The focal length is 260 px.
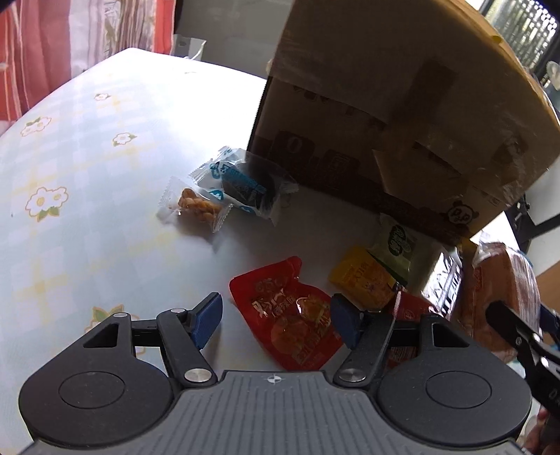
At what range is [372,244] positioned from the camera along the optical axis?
0.232 m

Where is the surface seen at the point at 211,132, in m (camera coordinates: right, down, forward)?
(-0.069, -0.114, 0.266)

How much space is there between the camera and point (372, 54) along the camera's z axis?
0.458 ft

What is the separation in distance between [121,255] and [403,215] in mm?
269

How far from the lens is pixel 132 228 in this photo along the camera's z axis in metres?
0.179

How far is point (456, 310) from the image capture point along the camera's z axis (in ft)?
0.726

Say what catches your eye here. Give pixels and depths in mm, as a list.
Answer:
- red pouch (291, 315): 173 mm

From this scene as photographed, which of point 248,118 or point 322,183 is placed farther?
point 248,118

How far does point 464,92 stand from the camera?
13.8 cm

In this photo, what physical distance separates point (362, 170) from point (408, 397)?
20.8cm

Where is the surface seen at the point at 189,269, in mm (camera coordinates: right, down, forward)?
(-60, 23, 177)

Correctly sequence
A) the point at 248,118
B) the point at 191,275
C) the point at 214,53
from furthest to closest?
the point at 214,53 > the point at 248,118 > the point at 191,275

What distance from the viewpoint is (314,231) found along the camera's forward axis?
23.0cm

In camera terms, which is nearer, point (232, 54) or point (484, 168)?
point (484, 168)

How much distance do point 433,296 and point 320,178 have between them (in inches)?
6.11

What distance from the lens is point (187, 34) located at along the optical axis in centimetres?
101.3

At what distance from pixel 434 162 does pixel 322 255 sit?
0.130 meters

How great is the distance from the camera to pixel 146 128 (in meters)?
0.241
